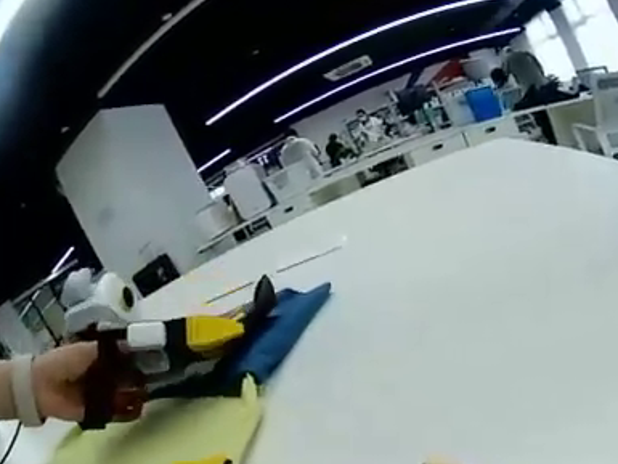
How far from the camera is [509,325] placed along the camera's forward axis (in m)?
0.162

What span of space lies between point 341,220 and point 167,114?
11.852 ft

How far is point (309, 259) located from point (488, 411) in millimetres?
423

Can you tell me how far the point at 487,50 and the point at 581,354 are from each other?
666.4 centimetres

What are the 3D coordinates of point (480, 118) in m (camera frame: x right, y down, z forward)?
(1.229, -0.905, 2.183)

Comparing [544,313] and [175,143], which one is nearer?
[544,313]

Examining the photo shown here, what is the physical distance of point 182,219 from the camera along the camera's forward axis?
10.407ft

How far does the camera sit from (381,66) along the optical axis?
18.300ft

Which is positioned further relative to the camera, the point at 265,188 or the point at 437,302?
the point at 265,188

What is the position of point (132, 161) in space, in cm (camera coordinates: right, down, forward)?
(-166.9, -75.4, 289.9)

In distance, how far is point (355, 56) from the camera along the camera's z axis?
556.2cm

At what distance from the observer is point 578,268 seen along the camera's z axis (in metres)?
0.172

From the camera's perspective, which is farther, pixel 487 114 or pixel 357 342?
pixel 487 114

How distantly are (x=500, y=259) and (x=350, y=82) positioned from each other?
621.1cm

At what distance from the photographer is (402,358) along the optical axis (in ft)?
0.606

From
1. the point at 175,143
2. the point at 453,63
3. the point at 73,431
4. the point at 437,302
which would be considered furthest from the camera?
the point at 453,63

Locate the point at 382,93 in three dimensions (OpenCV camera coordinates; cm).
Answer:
(128.8, -257.5, 573.4)

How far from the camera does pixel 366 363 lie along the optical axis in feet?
0.649

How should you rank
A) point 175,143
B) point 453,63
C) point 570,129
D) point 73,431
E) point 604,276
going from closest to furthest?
1. point 604,276
2. point 73,431
3. point 570,129
4. point 175,143
5. point 453,63

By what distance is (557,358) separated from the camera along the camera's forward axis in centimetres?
12.0

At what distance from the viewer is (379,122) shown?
18.476 ft

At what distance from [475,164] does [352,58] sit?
5800 millimetres

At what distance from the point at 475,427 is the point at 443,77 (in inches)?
254.68
